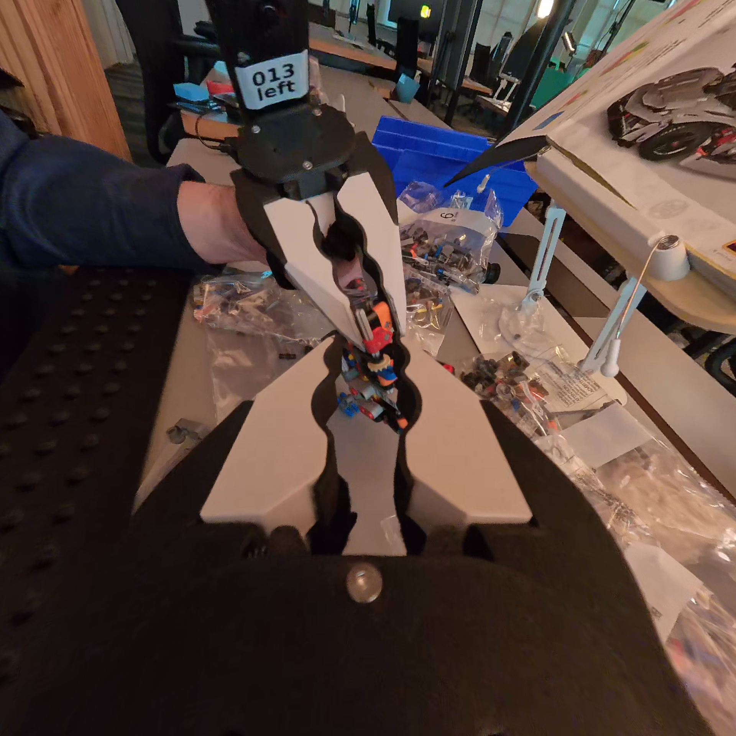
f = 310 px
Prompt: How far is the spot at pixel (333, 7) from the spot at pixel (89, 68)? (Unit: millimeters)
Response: 6649 millimetres.

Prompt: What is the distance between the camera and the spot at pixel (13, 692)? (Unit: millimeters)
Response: 132 millimetres.

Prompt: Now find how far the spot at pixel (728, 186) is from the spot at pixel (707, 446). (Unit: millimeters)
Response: 283 millimetres.

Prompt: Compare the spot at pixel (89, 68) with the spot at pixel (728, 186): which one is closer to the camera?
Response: The spot at pixel (728, 186).

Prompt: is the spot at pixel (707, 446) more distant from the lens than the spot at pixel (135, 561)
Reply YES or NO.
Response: YES.

